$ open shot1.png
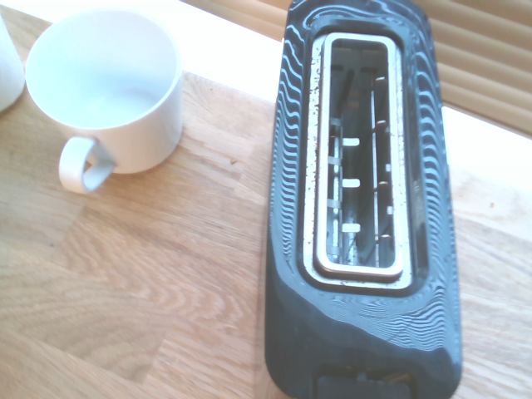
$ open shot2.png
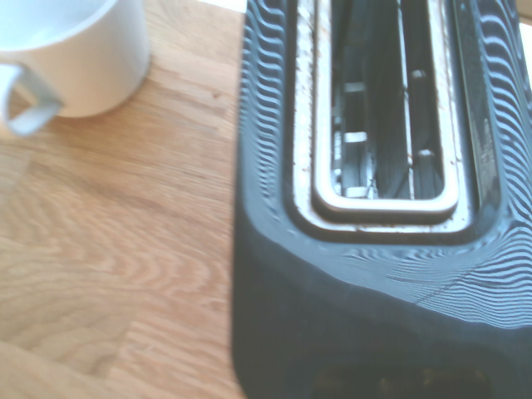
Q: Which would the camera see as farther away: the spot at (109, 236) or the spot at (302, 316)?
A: the spot at (109, 236)
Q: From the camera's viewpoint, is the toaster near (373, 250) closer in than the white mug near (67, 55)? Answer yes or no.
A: yes
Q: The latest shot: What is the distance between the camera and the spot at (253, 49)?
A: 151mm
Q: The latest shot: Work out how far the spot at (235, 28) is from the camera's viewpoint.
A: 342mm
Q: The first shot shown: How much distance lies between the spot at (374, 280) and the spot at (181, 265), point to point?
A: 192mm
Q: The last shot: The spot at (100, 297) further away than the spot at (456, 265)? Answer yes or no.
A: yes
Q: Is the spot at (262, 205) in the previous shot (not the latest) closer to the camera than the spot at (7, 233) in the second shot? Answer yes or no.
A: no
